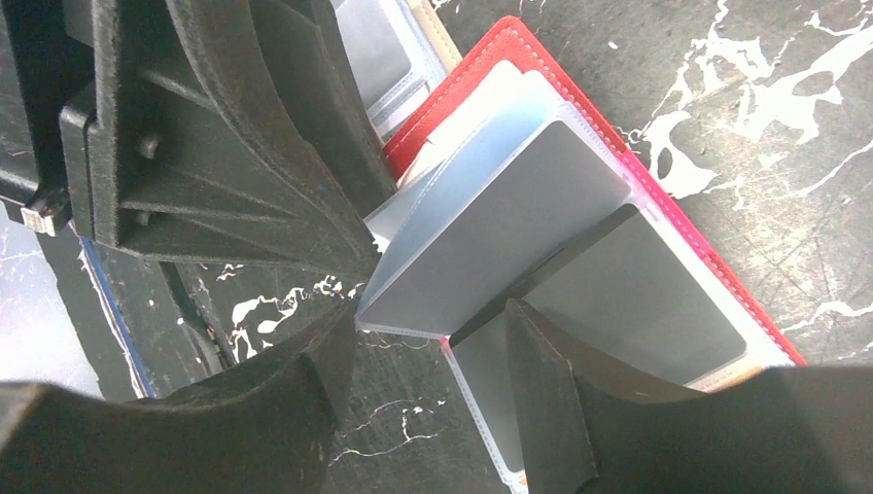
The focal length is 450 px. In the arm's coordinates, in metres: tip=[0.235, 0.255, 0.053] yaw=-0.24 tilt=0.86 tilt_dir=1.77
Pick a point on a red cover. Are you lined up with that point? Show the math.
Red cover: pixel (511, 43)
Going straight down, the gripper lands at: (431, 308)
Error right in the image ≈ 0.022 m
Error up in the image ≈ 0.085 m
Image right, in the arm's axes = (cos(yaw), sin(yaw)) = (cos(-0.24), sin(-0.24)) = (0.971, -0.238)
Image up, in the arm's axes = (-sin(yaw), cos(yaw)) = (0.238, 0.971)
Move = error right × image right + error up × image up = 0.022 × (0.971, -0.238) + 0.085 × (0.238, 0.971) = (0.042, 0.077) m
New position = tip + move = (0.235, 0.255) + (0.042, 0.077) = (0.277, 0.332) m
Length of the move = √(0.042² + 0.077²) = 0.088 m
Lined up (within 0.02 m)? 0.088 ≥ 0.02, so no
